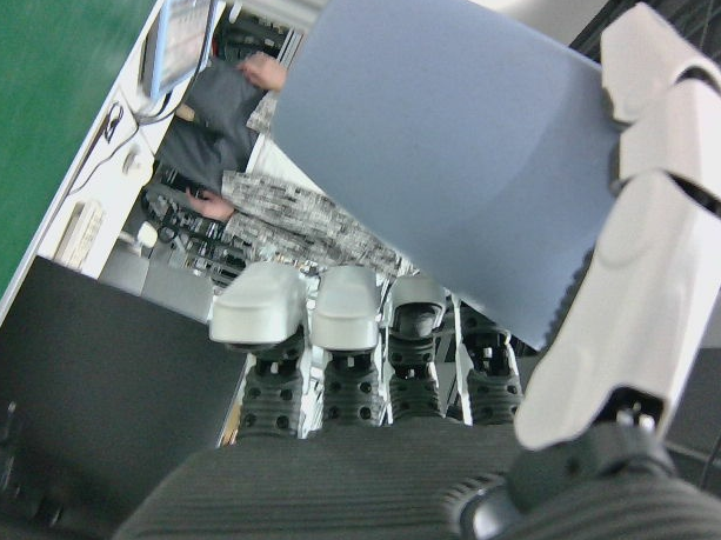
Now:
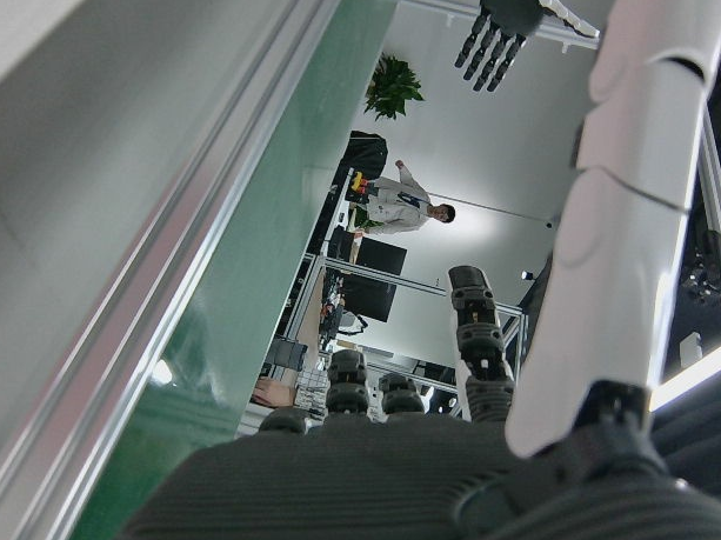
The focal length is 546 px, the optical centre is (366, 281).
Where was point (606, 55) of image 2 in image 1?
moved
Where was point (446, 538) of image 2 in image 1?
on the gripper
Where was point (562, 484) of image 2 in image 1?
on the gripper
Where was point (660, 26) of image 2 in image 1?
moved
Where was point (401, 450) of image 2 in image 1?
on the gripper
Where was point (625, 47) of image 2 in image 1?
moved
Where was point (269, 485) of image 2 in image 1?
on the gripper
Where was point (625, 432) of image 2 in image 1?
on the gripper
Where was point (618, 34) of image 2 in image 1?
moved
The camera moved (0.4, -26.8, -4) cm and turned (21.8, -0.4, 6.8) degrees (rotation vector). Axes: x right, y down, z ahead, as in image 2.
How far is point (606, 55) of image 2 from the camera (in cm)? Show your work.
Match in image 1: it moved, so can't triangulate
Depth by eye: about 8.8 cm
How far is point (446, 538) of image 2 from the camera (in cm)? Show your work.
Match in image 1: it moves with the camera, so can't triangulate
Depth by eye: about 7.1 cm
